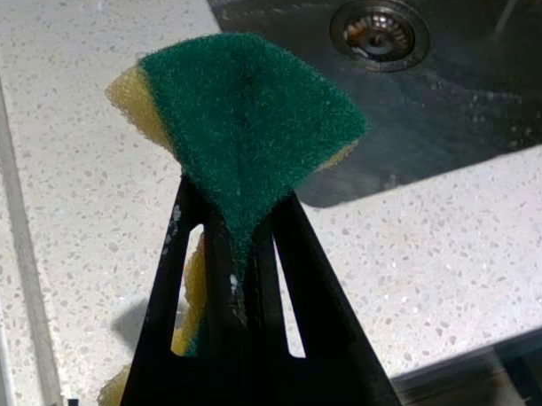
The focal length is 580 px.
1. I want to know how far pixel x=422, y=366 is from pixel x=332, y=70.
Options: 0.450 m | 1.448 m | 0.251 m | 0.807 m
0.450 m
2. what is distance of pixel x=422, y=366 to the camera
Options: 0.149 m | 0.609 m | 0.301 m | 0.073 m
0.301 m
3. How far are pixel x=404, y=328 and pixel x=357, y=279 from each other?
Options: 0.022 m | 0.034 m
0.034 m
4. Need depth of pixel x=332, y=70 from the camera.
Options: 0.155 m | 0.684 m | 0.326 m | 1.439 m
0.684 m
5. Estimate the distance from the camera to pixel x=162, y=184.
Options: 0.679 m | 0.335 m
0.335 m
